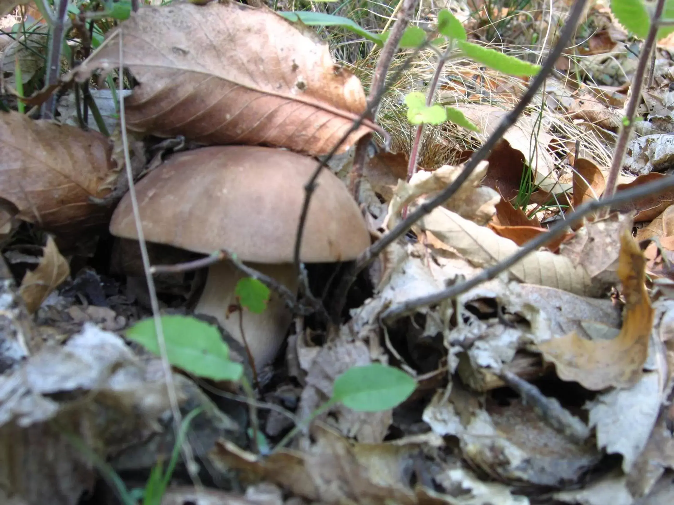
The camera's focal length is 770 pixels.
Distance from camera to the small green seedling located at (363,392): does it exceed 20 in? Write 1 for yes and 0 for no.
0

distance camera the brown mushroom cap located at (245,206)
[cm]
Approximately 27.0 cm

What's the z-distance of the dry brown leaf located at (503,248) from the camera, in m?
Approximately 0.336 m

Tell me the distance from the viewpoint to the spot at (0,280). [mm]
Approximately 278 mm

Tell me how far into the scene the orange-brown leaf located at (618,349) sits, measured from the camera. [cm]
Approximately 28.7 cm

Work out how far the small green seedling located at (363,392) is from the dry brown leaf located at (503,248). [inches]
Approximately 5.0 in

